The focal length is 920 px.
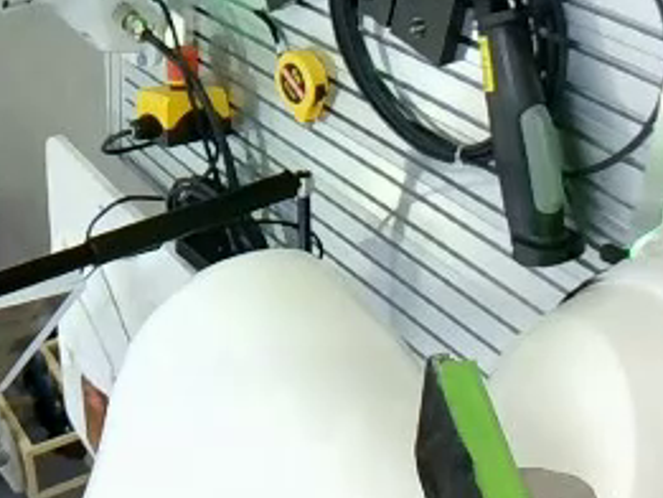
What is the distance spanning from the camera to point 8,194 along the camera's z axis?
4.230 metres

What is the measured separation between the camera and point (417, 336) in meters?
0.859

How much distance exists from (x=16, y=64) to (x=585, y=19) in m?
3.479

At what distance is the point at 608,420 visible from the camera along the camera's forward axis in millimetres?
352

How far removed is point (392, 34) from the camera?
2.426ft

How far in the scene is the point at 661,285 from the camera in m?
0.402

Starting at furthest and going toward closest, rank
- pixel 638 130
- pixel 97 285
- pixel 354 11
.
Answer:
pixel 97 285, pixel 354 11, pixel 638 130

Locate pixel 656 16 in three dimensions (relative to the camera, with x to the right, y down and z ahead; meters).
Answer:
(0.211, -0.141, 0.552)

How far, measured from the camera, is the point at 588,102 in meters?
0.619

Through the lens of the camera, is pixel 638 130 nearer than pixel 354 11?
Yes

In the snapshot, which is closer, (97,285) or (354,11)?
(354,11)

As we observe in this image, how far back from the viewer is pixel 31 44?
3463mm

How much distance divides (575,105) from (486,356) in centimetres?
25.3

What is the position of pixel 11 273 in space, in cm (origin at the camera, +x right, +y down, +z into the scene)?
(-24.1, 2.1, 66.8)

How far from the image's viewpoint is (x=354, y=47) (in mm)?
775

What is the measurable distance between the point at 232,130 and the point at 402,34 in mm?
327

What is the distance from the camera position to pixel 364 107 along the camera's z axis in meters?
0.816

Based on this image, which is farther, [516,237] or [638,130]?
[516,237]

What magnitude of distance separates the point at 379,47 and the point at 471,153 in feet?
0.427

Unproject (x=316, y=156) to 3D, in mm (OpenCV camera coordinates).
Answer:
(-14, -90, 896)

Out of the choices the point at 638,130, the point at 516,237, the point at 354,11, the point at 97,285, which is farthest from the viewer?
the point at 97,285

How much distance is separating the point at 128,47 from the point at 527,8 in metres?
0.545

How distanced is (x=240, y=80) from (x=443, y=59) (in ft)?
1.052
